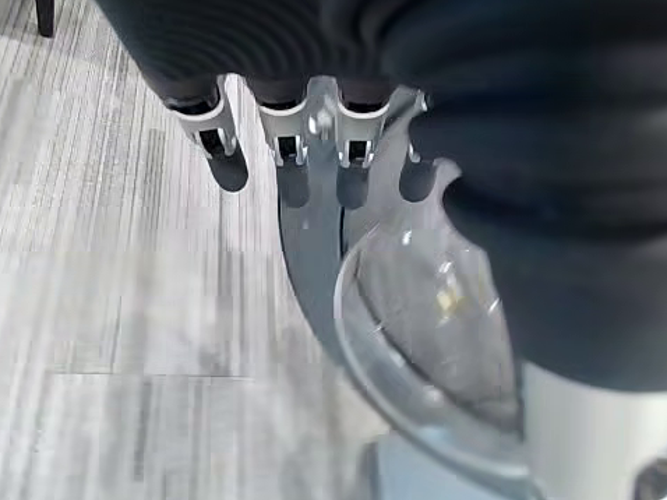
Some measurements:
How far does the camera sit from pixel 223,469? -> 20.4 in
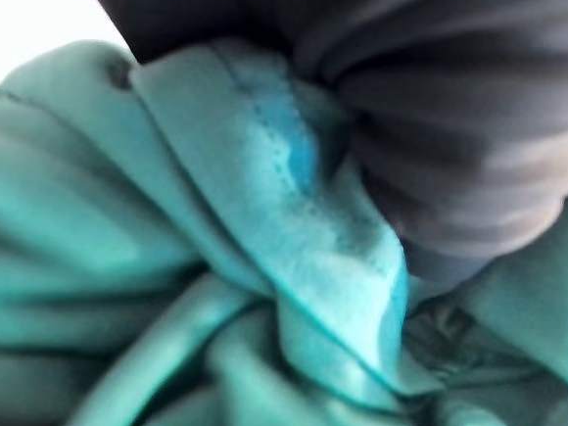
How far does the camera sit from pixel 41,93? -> 2.7 in
